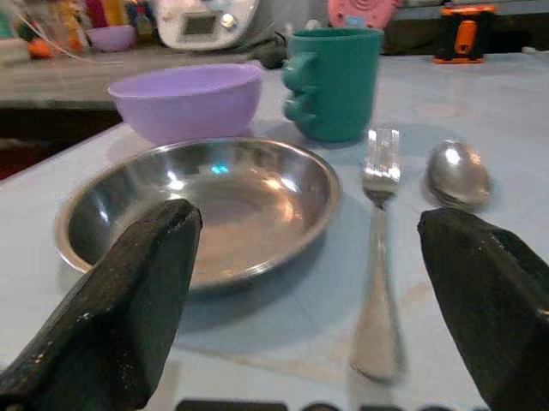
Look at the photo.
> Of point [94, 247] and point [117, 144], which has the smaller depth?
point [94, 247]
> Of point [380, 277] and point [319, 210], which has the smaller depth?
point [380, 277]
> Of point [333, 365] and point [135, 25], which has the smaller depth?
point [333, 365]
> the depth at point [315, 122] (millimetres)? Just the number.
302
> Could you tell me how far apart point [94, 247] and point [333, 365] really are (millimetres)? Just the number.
140
